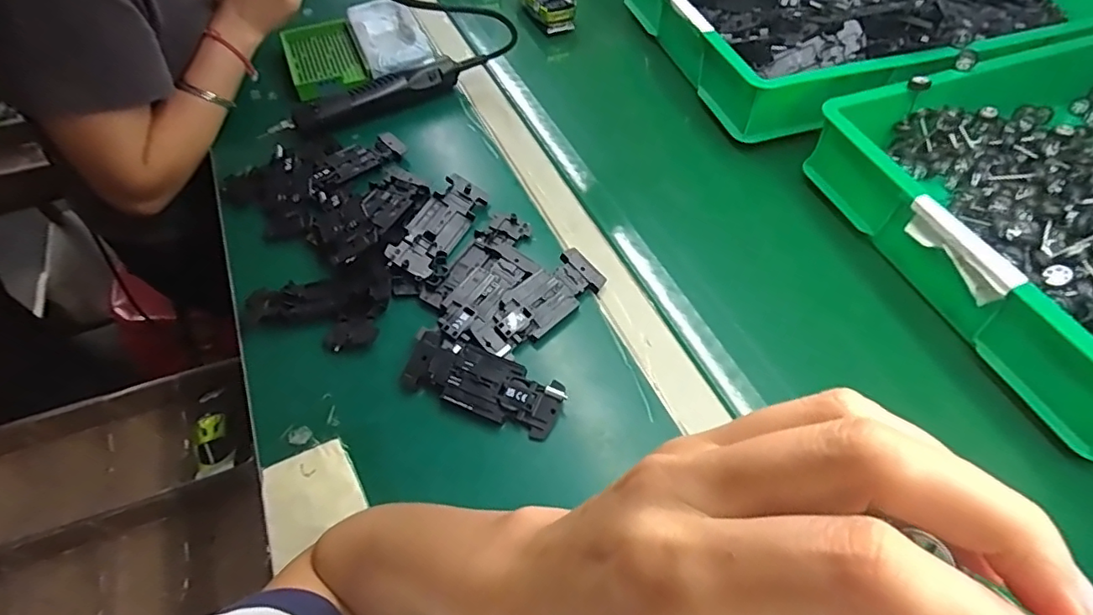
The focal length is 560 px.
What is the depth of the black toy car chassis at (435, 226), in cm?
54.2
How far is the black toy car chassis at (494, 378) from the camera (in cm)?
44.3
